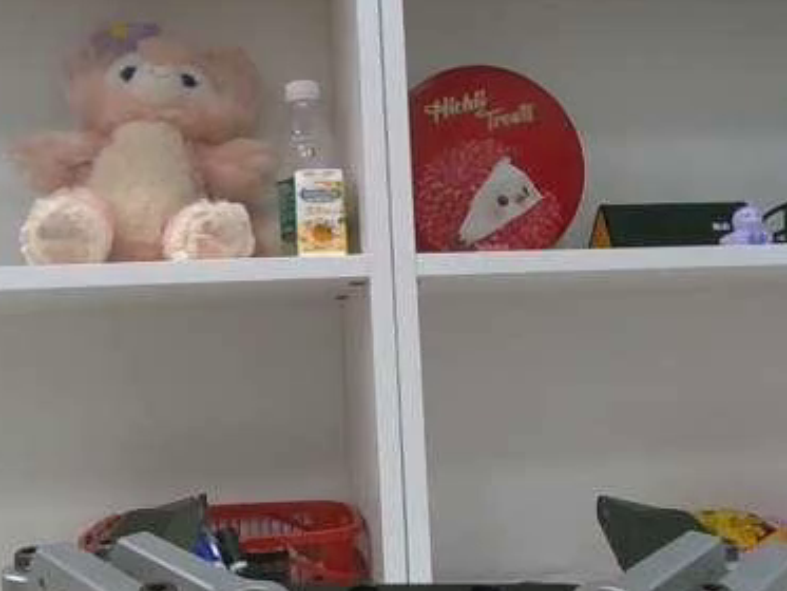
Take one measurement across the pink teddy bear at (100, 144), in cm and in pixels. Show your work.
True size ≈ 20.8 cm
Opposite edges: (15, 148), (249, 138)
Size in the image = sqrt((249 - 15)^2 + (148 - 138)^2) = 234 px
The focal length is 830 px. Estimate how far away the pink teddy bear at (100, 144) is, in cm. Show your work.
Distance = focal length * true size / size in the image = 830 * 20.8 / 234 = 73.8 cm
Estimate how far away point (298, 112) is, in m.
0.75
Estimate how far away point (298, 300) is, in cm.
83.2
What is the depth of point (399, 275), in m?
0.65
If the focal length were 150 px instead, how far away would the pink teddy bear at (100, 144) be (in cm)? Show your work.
Distance = focal length * true size / size in the image = 150 * 20.8 / 234 = 13.3 cm
